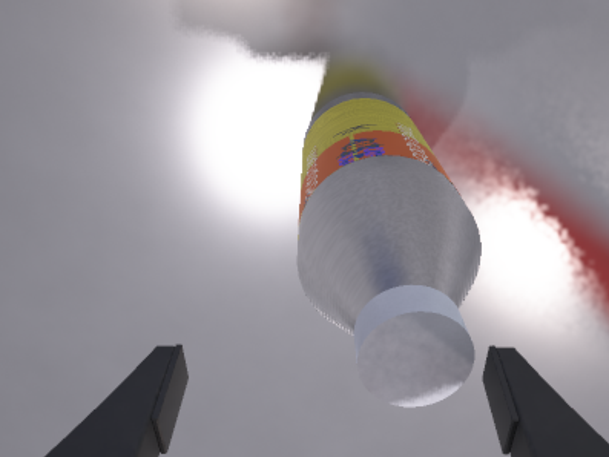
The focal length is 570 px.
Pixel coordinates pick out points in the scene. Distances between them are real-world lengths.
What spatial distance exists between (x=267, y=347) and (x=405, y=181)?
0.696 feet

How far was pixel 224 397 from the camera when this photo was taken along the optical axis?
0.379 m

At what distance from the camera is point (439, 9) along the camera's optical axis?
11.01 inches

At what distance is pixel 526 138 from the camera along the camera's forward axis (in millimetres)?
304

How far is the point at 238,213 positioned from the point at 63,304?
0.401 ft

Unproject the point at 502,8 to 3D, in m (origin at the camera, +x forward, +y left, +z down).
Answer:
(0.279, -0.096, -0.107)

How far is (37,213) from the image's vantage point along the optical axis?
12.85 inches

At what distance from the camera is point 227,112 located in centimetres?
30.2

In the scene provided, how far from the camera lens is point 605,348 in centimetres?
36.0

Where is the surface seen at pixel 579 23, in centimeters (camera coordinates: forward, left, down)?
(28.1, -13.6, -10.1)

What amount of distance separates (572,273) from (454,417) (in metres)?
0.129

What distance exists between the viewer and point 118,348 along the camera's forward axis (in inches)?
14.29

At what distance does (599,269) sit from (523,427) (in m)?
0.260

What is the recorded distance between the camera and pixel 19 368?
0.370 m
